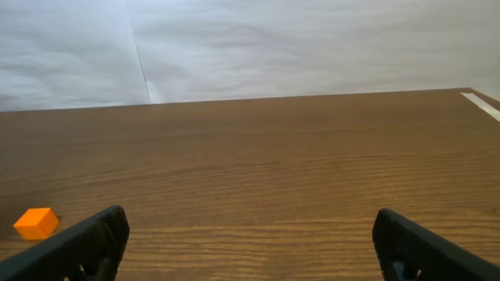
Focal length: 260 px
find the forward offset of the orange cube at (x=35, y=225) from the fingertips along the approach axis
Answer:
I'd say 0.137 metres.
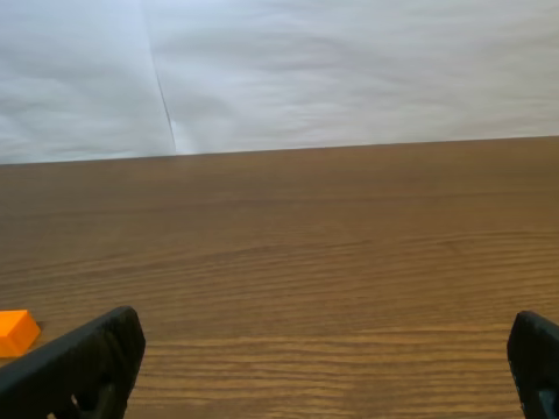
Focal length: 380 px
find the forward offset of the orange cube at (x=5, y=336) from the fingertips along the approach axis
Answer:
I'd say 0.137 metres.
